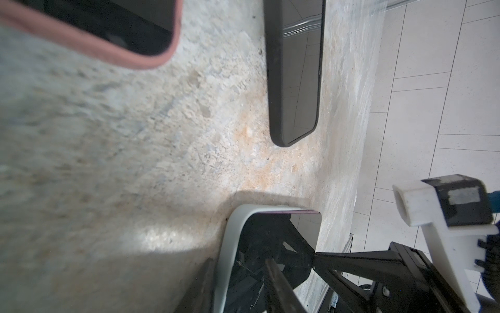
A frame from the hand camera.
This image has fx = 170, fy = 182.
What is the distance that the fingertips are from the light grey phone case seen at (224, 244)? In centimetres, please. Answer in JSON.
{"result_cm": 1.4}
